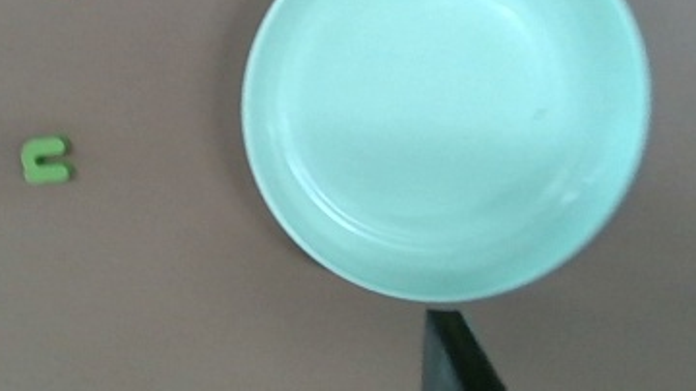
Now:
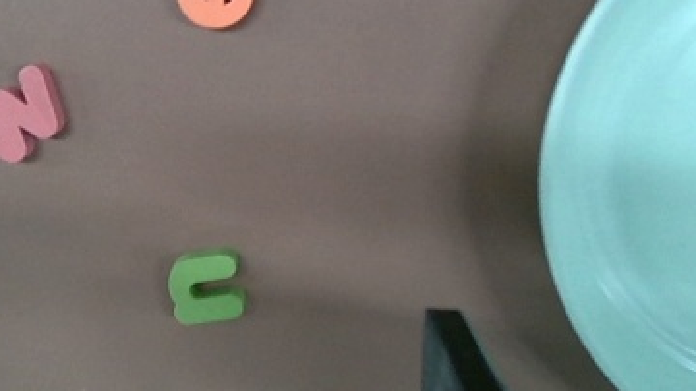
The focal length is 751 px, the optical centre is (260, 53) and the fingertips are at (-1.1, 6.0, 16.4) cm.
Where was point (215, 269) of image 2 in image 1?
[51, 148]
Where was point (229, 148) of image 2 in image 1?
[64, 71]
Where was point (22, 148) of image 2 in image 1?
out of view
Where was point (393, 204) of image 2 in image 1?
[167, 114]
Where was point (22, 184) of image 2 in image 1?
out of view
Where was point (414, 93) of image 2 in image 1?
[183, 45]
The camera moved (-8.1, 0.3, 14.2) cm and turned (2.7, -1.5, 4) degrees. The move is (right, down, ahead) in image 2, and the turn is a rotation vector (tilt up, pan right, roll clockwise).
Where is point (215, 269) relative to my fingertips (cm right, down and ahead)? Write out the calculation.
Same point in image 1: (51, 148)
Lens distortion: small
With the camera's turn undone = (51, 148) rotated by (-2.7, 1.5, -4) degrees = (79, 197)
Shift in x = 79 - 215 = -136 px
Pixels from centre = 79 - 260 = -181 px
Depth = (focal length * move right - pixels from centre * move ahead) / shift = (751 * (-8.1) - (-181) * 14.2) / (-136) = (-6083.1 - (-2570.2)) / (-136) = -3512.9 / (-136) = 25.8 cm
Right of the camera = (x - centre x) * depth / focal length = (215 - 260) * 25.8 / 751 = -1.5 cm
Down from the camera = (y - centre y) * depth / focal length = (269 - 53) * 25.8 / 751 = 7.4 cm
Offset = (right, down, depth) - fingertips = (-1.5, 7.4, 25.8) - (-1.1, 6.0, 16.4) = (-0.4, 1.4, 9.4) cm
Is that point where the fingertips would close? no
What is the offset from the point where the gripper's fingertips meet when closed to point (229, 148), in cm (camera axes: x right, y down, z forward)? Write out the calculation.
Same point in image 1: (64, 71)
Lens distortion: small
With the camera's turn undone = (64, 71) rotated by (-2.7, 1.5, -4) degrees = (87, 119)
Shift in x = 87 - 229 = -142 px
Pixels from centre = 87 - 260 = -173 px
Depth = (focal length * move right - pixels from centre * move ahead) / shift = (751 * (-8.1) - (-173) * 14.2) / (-142) = (-6083.1 - (-2456.6)) / (-142) = -3626.5 / (-142) = 25.5 cm
Right of the camera = (x - centre x) * depth / focal length = (229 - 260) * 25.5 / 751 = -1.1 cm
Down from the camera = (y - centre y) * depth / focal length = (148 - 53) * 25.5 / 751 = 3.2 cm
Offset = (right, down, depth) - fingertips = (-1.1, 3.2, 25.5) - (-1.1, 6.0, 16.4) = (0.0, -2.8, 9.1) cm
Is that point where the fingertips would close? no
